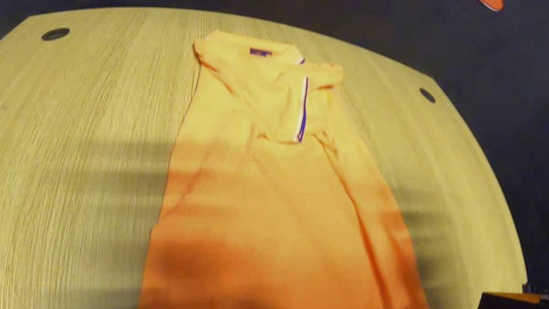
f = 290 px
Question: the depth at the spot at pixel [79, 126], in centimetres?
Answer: ~27.9 cm.

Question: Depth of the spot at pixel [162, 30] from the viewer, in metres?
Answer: ~0.477 m.

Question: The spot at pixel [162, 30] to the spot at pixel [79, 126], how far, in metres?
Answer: ~0.308 m.

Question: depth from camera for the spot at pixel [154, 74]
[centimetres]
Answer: ~38.0 cm.

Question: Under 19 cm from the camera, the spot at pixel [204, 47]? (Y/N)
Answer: N.

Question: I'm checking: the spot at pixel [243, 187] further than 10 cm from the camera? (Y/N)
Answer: Y.

